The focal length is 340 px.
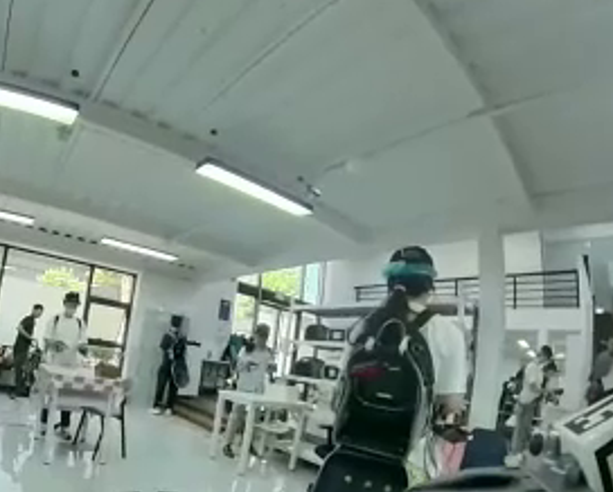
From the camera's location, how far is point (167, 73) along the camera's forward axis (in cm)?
216.7

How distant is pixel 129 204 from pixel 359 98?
2893 mm

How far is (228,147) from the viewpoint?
302.5 centimetres

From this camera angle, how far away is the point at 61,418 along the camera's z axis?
8.887 feet

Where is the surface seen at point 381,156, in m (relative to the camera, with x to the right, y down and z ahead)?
(0.653, -0.751, 3.163)

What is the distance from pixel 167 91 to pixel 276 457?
3878 mm

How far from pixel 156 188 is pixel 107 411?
2.46 meters

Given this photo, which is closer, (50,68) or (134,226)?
(50,68)

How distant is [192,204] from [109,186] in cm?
100.5

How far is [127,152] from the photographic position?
2.92 meters

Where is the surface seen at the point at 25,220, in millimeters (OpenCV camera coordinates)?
(-3440, -534, 3415)

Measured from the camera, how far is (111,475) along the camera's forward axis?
199.9cm

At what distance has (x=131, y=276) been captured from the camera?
4.68 metres

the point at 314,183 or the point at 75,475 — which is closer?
the point at 75,475

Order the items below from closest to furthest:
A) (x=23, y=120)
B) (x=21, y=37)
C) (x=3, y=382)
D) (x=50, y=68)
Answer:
1. (x=21, y=37)
2. (x=50, y=68)
3. (x=23, y=120)
4. (x=3, y=382)

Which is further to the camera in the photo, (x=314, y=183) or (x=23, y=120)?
(x=314, y=183)

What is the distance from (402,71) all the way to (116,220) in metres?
3.55

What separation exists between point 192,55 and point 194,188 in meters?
1.78

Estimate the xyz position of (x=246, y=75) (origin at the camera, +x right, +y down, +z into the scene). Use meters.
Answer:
(-0.320, -1.134, 2.273)

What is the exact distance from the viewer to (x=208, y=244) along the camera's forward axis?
4826mm

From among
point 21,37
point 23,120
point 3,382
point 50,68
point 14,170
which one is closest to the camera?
point 21,37

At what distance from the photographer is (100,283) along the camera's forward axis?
4.32 meters

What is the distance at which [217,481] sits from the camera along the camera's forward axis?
2485mm
